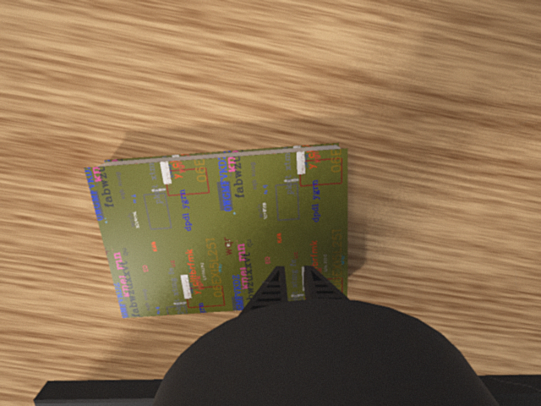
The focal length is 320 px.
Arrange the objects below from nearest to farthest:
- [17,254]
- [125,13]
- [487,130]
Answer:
[125,13] < [487,130] < [17,254]

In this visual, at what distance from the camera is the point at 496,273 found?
270 mm

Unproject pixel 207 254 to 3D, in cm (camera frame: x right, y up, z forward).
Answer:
(-4.5, -3.7, 23.1)

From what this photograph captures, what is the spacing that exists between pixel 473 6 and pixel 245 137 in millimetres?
172

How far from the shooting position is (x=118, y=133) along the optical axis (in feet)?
0.761

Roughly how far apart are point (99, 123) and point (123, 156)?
2.8cm

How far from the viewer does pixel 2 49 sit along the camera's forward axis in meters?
0.215

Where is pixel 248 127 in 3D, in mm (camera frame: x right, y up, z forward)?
(-16, 55, 231)

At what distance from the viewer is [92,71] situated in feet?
0.719

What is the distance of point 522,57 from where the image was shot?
0.715 feet

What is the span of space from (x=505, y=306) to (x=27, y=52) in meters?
0.421

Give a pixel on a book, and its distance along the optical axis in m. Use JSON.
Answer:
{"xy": [220, 225], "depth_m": 0.224}

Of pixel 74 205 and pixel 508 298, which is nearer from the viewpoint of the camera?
pixel 74 205

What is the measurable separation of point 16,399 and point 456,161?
45.0cm

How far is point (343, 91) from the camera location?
0.735 feet

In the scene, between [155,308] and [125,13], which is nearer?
[125,13]

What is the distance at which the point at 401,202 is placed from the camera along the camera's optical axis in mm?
250

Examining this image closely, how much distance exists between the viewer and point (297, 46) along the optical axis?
8.47 inches
